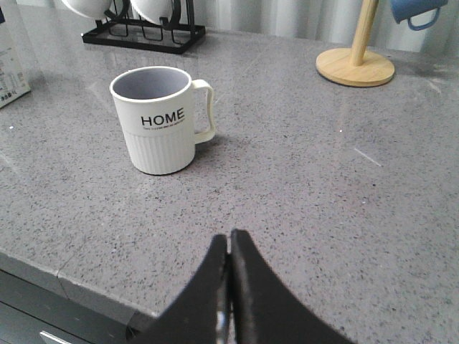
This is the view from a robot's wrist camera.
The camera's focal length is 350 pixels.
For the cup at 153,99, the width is 10.5cm.
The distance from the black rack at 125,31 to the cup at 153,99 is 49.8cm.
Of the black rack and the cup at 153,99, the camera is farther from the black rack.
